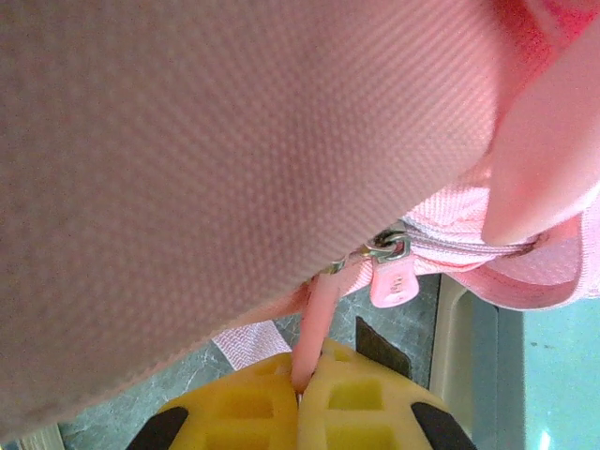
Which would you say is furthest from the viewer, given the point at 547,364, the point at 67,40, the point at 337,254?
the point at 547,364

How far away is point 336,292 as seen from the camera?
0.072 m

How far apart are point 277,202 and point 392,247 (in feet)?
0.128

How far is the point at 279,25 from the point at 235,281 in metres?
0.038

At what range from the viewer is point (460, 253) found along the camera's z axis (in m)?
0.095

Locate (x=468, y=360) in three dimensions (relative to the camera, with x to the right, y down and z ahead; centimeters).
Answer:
(7.4, 5.7, 15.6)

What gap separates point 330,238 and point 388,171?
0.015 meters

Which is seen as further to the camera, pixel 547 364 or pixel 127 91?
pixel 547 364

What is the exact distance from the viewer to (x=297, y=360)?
0.234ft

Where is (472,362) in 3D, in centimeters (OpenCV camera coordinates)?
(7.3, 5.6, 15.1)

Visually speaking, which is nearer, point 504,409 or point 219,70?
point 219,70

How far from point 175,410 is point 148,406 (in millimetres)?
121

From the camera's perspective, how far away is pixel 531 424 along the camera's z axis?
11.8 cm

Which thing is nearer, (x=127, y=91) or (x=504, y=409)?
(x=127, y=91)

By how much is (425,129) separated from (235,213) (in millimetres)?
34

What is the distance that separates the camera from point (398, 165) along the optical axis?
0.061 meters

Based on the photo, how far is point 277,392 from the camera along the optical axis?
6.7 cm

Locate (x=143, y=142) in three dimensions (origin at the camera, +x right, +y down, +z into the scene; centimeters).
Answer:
(-2.0, -1.1, 4.8)

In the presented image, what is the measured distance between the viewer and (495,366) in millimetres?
136

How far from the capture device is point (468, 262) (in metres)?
0.101

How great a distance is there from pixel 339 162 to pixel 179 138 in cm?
2.4

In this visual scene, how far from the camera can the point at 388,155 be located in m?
0.060

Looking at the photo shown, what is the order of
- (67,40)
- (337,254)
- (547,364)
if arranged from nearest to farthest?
(67,40), (337,254), (547,364)
